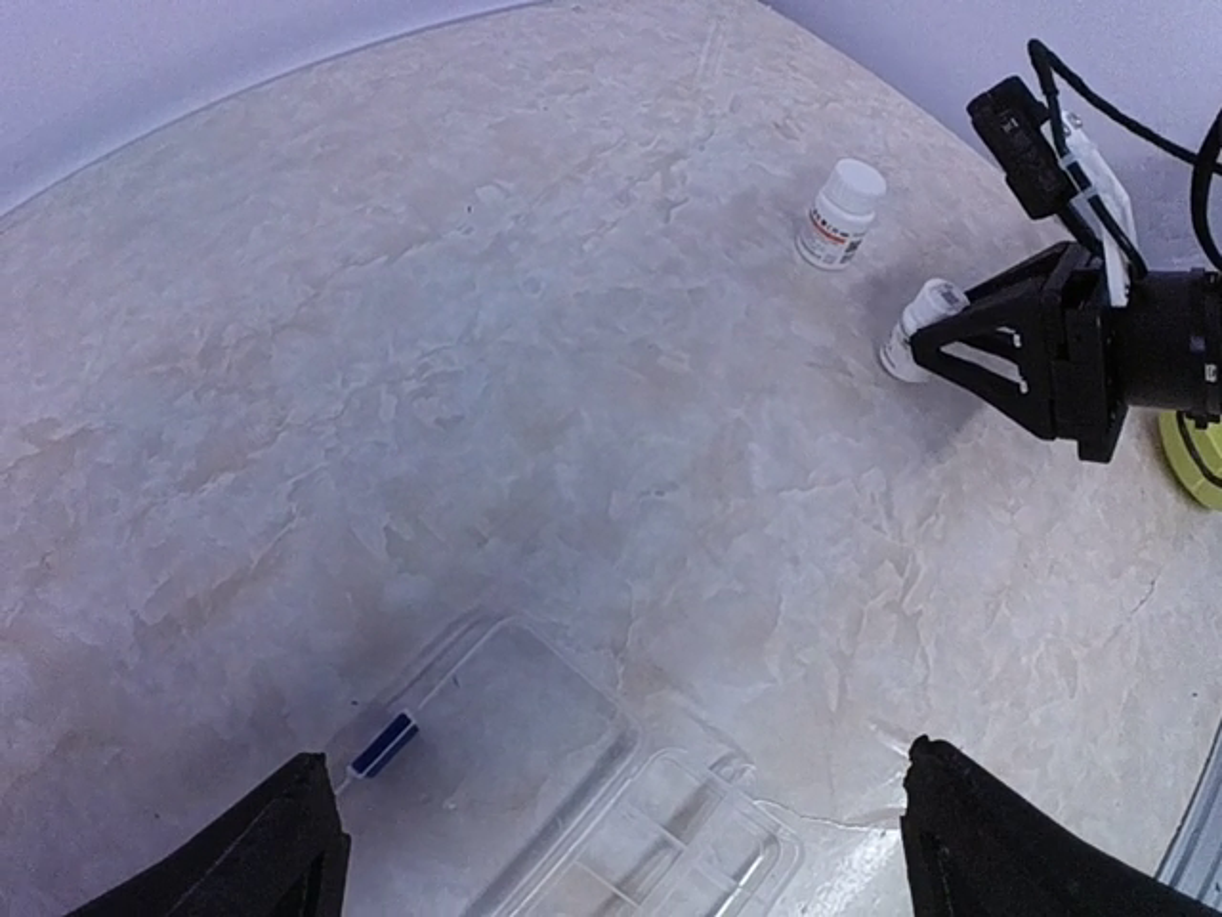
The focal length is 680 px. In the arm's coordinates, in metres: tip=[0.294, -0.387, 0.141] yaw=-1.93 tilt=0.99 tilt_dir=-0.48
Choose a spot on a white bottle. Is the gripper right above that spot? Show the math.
White bottle: pixel (913, 329)
Where the gripper would land: (553, 805)
Gap right in the picture ≈ 0.158 m
Gap up in the picture ≈ 0.193 m
Picture right, in the arm's axes = (cos(yaw), sin(yaw)) = (cos(-1.93), sin(-1.93)) = (-0.352, -0.936)
Picture up, in the arm's axes = (-sin(yaw), cos(yaw)) = (0.936, -0.352)
Move = gap right × picture right + gap up × picture up = 0.158 × (-0.352, -0.936) + 0.193 × (0.936, -0.352) = (0.125, -0.216) m
Goal = tip + move = (0.294, -0.387) + (0.125, -0.216) = (0.419, -0.603) m
Length of the move = √(0.125² + (-0.216)²) = 0.250 m
Lined up (within 0.02 m)? 0.250 ≥ 0.02, so no
